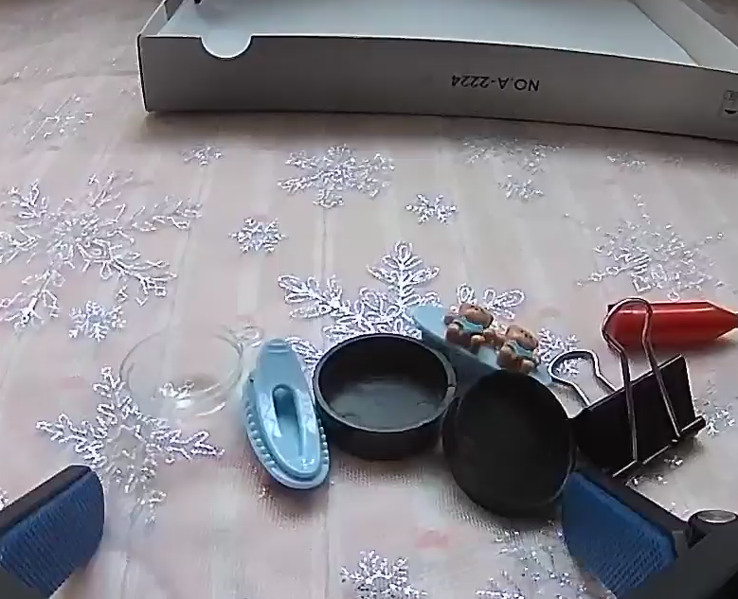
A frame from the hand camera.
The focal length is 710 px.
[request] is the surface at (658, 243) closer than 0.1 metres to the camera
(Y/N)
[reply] N
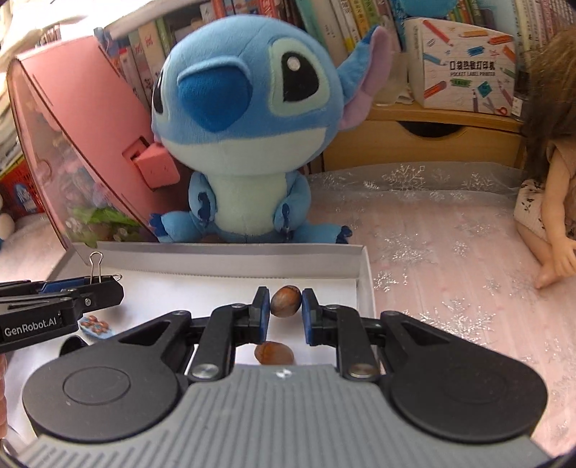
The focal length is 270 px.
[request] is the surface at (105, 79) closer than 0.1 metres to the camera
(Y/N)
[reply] N
